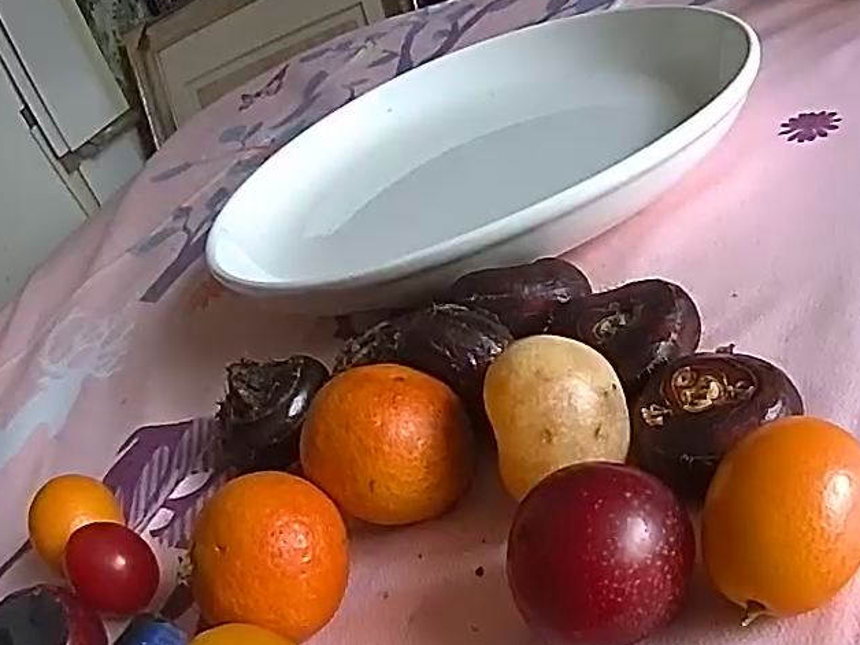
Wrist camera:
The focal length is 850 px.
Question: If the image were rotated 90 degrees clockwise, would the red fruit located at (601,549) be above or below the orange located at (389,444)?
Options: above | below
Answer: below

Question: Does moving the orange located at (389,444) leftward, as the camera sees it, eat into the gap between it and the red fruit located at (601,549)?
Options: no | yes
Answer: no

